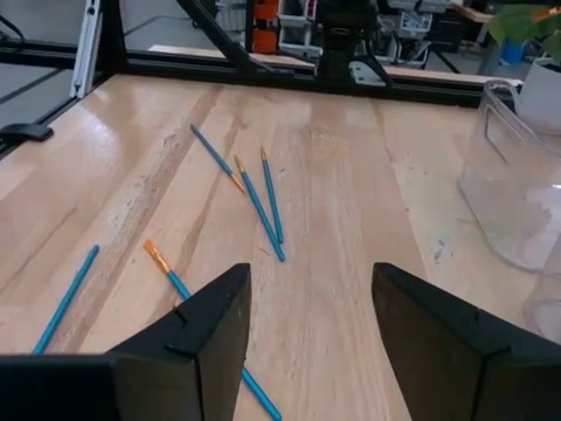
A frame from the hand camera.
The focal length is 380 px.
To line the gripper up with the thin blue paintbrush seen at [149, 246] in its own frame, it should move 0.113 meters left and 0.077 meters down.
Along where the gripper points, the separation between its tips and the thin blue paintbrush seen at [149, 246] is 0.181 meters.
